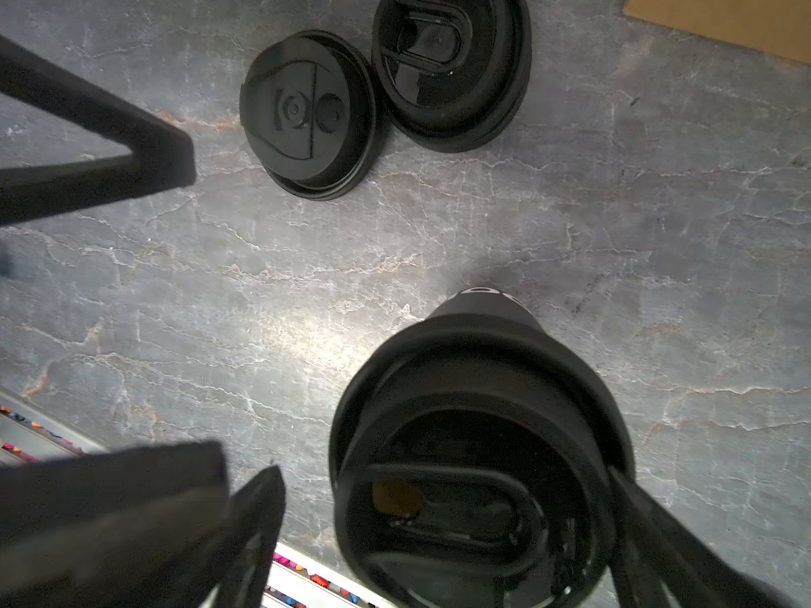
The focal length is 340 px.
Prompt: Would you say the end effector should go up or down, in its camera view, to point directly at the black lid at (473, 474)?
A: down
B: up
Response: B

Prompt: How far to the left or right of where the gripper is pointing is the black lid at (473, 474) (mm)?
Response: 9 millimeters to the right

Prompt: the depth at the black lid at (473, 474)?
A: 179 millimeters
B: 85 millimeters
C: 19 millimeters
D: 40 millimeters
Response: B

